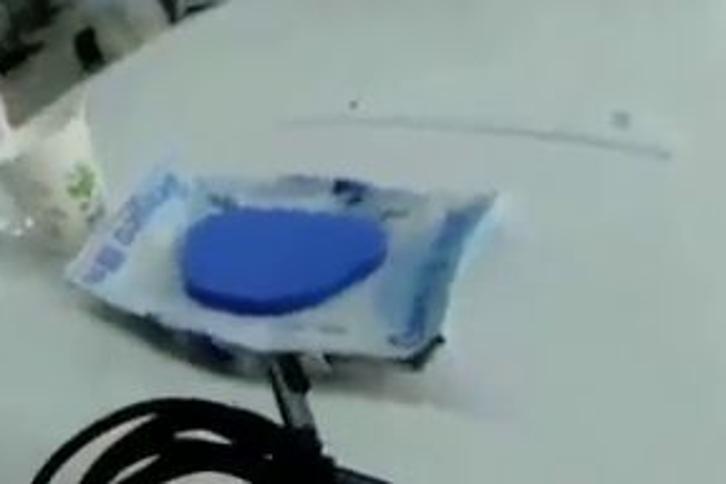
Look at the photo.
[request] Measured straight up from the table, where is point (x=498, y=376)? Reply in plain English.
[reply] Measured up from the table, point (x=498, y=376) is at 0.0 inches.
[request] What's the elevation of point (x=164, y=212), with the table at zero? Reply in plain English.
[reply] Measured up from the table, point (x=164, y=212) is at 0.6 inches.
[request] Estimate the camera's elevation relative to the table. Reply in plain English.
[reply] The camera is 6.4 inches above the table.
